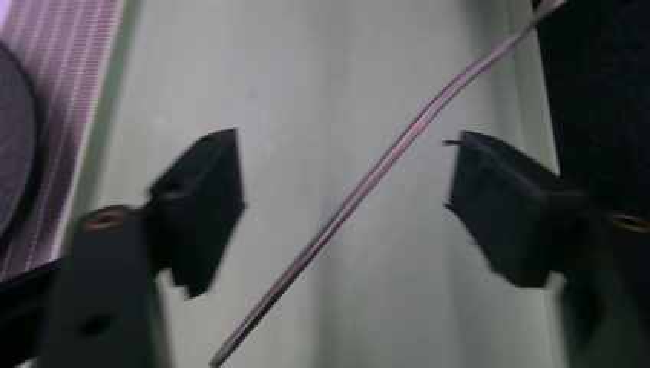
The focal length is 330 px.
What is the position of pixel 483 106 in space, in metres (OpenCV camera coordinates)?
(0.099, -0.048, 0.206)

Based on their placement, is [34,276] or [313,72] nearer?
[34,276]

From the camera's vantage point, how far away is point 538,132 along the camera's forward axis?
195 millimetres

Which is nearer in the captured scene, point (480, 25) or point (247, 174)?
point (247, 174)

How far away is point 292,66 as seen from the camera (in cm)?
21.4

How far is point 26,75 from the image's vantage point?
21.3 centimetres

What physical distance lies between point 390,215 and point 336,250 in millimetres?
36

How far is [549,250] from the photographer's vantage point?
80 mm

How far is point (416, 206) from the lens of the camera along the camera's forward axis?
7.43 inches

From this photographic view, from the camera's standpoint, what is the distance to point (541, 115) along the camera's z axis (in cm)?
19.5

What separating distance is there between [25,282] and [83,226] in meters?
0.014

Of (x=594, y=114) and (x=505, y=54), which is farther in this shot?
(x=505, y=54)

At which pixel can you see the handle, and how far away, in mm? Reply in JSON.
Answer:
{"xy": [368, 184], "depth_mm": 192}

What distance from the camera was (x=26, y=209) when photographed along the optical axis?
0.626ft

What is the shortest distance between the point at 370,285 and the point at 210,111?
0.140 meters

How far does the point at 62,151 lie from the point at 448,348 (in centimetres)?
24.7

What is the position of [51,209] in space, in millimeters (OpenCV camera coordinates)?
(-159, 14, 191)

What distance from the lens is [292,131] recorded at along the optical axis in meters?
0.202
